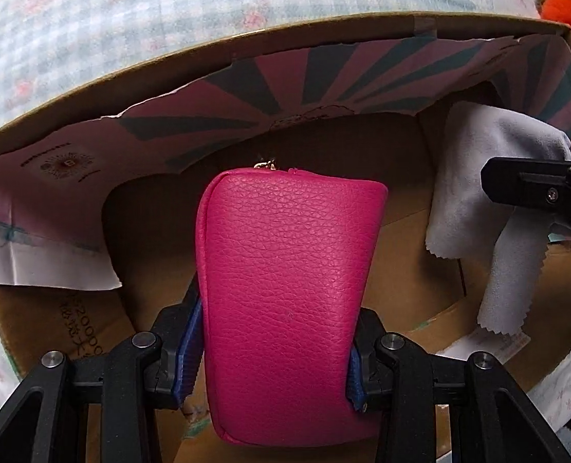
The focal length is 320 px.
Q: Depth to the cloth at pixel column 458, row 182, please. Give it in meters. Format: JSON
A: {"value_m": 0.148}
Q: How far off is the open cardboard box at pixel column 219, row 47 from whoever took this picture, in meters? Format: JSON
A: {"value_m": 0.079}
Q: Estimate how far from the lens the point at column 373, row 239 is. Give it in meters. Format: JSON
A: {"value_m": 0.094}
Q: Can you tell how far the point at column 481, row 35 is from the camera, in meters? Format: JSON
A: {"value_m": 0.100}
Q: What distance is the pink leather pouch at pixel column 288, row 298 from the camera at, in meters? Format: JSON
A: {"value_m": 0.087}
